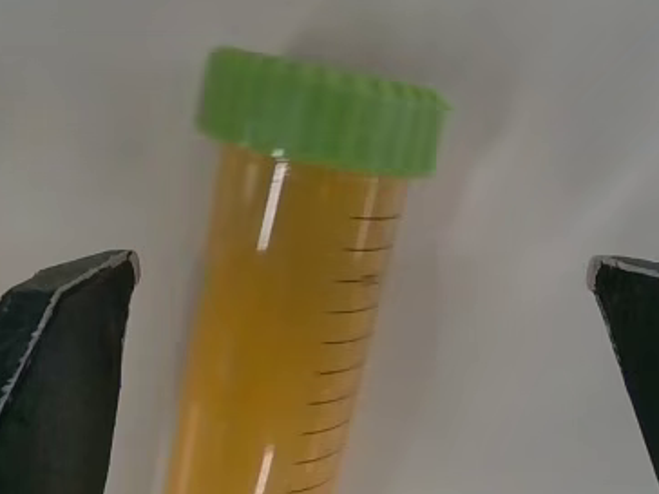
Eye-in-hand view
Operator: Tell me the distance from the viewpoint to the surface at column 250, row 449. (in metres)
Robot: 0.120
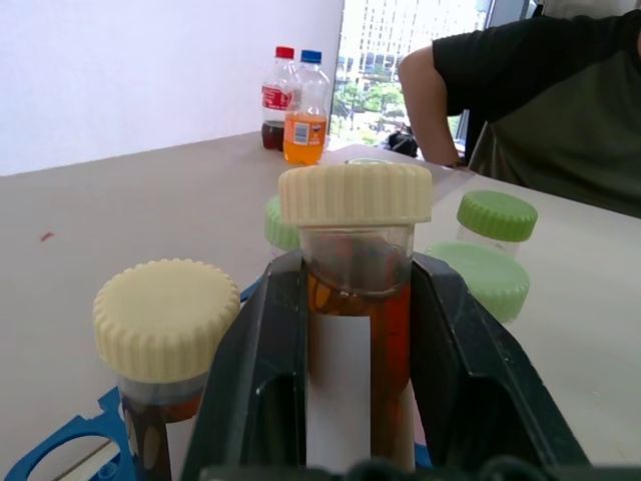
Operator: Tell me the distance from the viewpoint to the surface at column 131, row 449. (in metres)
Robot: 0.121
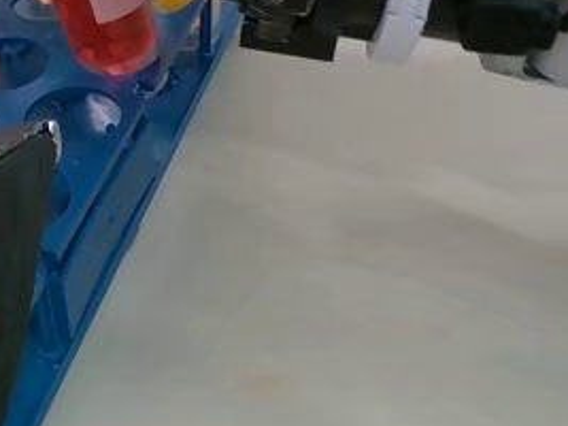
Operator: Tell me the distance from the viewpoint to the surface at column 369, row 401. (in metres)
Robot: 0.241
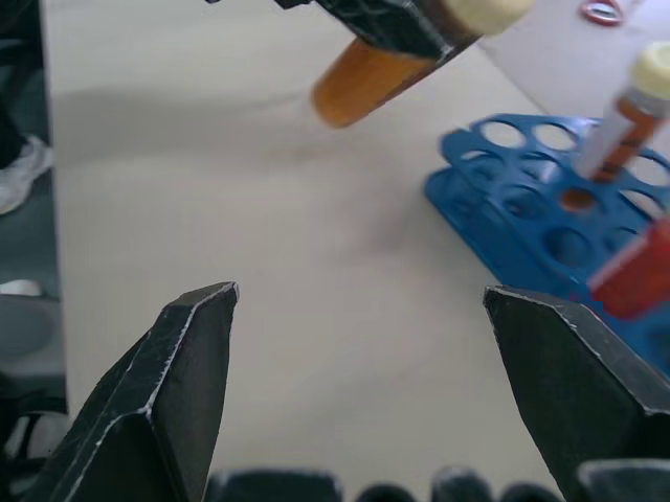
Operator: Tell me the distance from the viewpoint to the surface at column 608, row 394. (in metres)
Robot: 0.062
